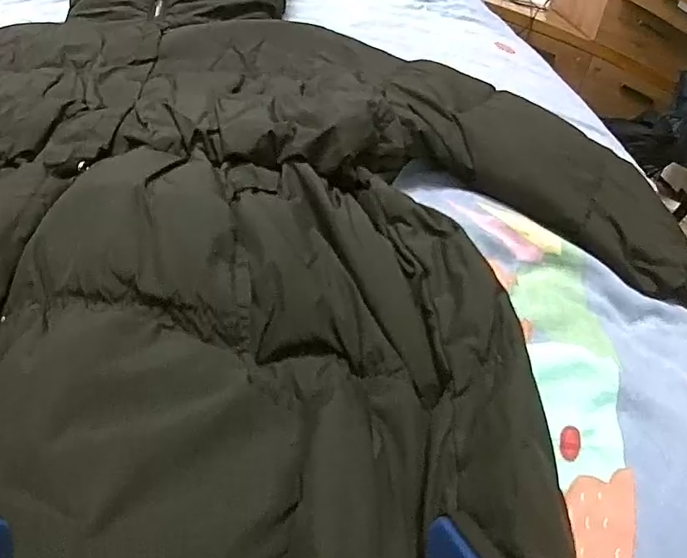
Of the spot at pixel (x=120, y=470) and the spot at pixel (x=213, y=116), the camera is closer to the spot at pixel (x=120, y=470).
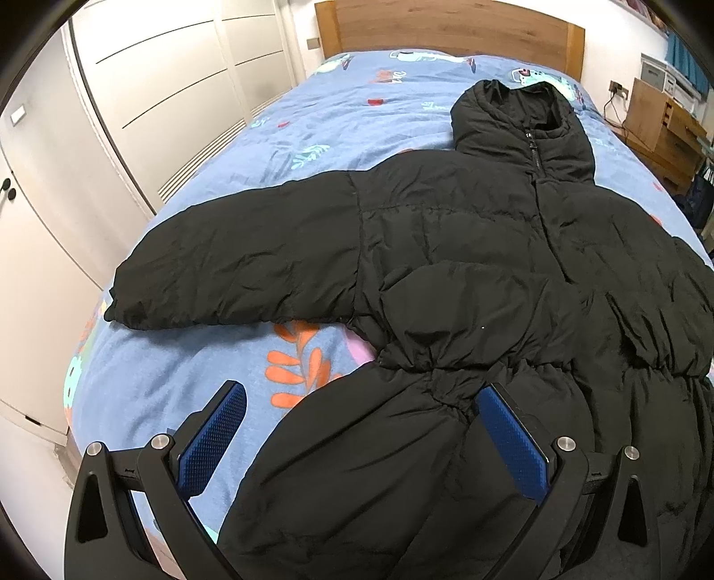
Of the spot at pixel (x=472, y=195) and the spot at pixel (x=308, y=493), the camera is closer to the spot at pixel (x=308, y=493).
